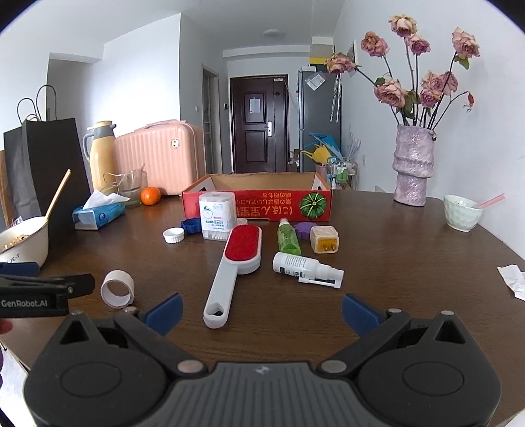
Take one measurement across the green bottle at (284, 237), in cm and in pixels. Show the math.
Physical size ≈ 3.3 cm
Edge pixels: (277, 238), (297, 236)
Size in pixels = √((297 - 277)² + (238 - 236)²) = 20 px
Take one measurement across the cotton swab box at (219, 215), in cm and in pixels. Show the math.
Physical size ≈ 6.7 cm
Edge pixels: (200, 218), (236, 214)
Size in pixels = √((236 - 200)² + (218 - 214)²) = 36 px
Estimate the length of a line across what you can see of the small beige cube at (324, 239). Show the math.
Physical size ≈ 4.9 cm
Edge pixels: (324, 225), (325, 254)
Size in pixels = √((325 - 324)² + (254 - 225)²) = 29 px
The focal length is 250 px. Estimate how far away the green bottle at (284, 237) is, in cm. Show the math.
Depth = focal length · physical size / size in pixels = 250 · 3.3 / 20 = 41.2 cm
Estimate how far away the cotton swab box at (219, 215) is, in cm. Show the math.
Depth = focal length · physical size / size in pixels = 250 · 6.7 / 36 = 46.5 cm
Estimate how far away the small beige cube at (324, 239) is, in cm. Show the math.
Depth = focal length · physical size / size in pixels = 250 · 4.9 / 29 = 42.2 cm
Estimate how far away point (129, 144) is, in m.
0.69
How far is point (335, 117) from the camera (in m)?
2.85
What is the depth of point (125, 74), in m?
2.42
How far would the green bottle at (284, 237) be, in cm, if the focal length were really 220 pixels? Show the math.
Depth = focal length · physical size / size in pixels = 220 · 3.3 / 20 = 36.3 cm
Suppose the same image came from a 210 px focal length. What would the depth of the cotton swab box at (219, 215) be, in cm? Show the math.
Depth = focal length · physical size / size in pixels = 210 · 6.7 / 36 = 39.1 cm
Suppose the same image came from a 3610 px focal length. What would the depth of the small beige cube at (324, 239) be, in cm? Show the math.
Depth = focal length · physical size / size in pixels = 3610 · 4.9 / 29 = 610.0 cm
